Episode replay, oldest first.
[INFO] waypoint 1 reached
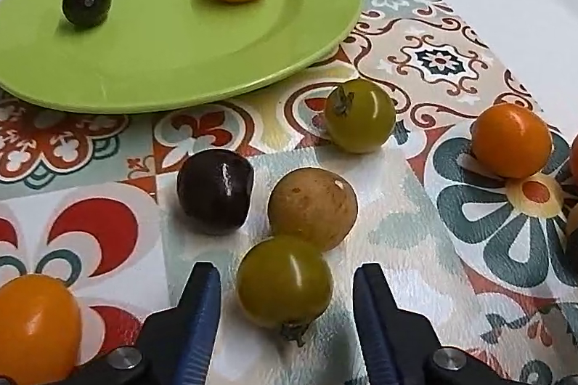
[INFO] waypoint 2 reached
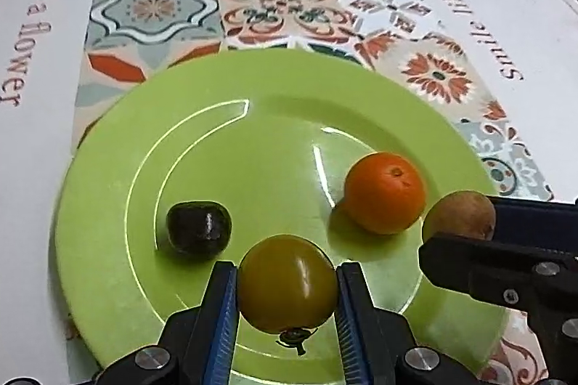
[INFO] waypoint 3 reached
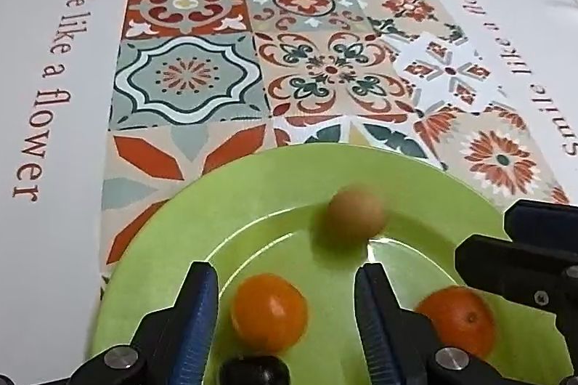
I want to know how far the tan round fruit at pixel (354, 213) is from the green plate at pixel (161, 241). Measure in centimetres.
8.9 cm.
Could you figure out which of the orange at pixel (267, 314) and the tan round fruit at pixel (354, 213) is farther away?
The tan round fruit.
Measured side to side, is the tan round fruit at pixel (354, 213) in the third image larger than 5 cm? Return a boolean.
False
